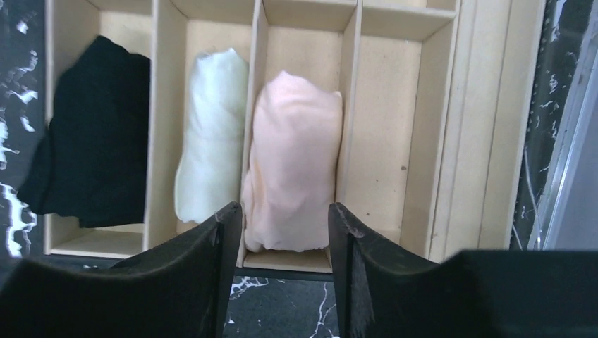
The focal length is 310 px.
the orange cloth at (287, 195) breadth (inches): 2
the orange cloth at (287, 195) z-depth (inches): 7
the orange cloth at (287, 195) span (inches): 4
